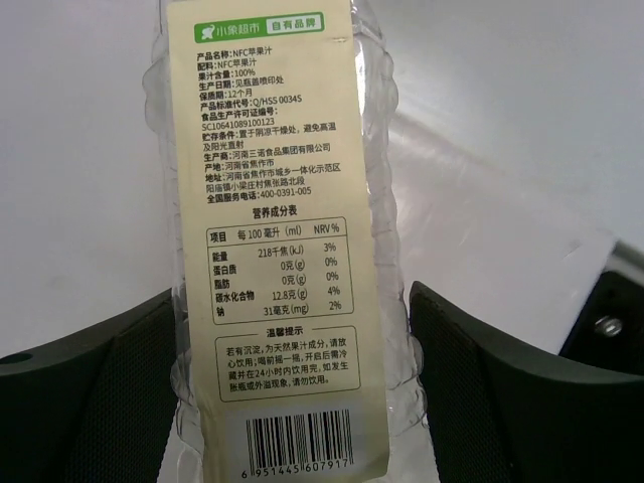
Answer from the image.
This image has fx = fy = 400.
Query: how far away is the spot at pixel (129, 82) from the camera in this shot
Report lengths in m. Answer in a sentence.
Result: From where the picture was taken, the spot at pixel (129, 82) is about 0.214m away.
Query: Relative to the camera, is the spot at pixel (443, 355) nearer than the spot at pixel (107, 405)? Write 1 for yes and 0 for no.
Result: 0
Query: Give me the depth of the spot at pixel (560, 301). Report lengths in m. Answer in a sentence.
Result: In camera coordinates, the spot at pixel (560, 301) has a depth of 0.241m.
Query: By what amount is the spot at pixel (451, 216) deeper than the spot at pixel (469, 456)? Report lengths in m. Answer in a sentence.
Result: The depth gap between the spot at pixel (469, 456) and the farther spot at pixel (451, 216) is 0.144m.
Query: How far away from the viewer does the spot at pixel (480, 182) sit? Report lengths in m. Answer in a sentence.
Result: In camera coordinates, the spot at pixel (480, 182) has a depth of 0.236m.
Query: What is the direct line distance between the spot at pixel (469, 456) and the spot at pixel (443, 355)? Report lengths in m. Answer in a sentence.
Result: The spot at pixel (469, 456) and the spot at pixel (443, 355) sit about 0.026m from each other.
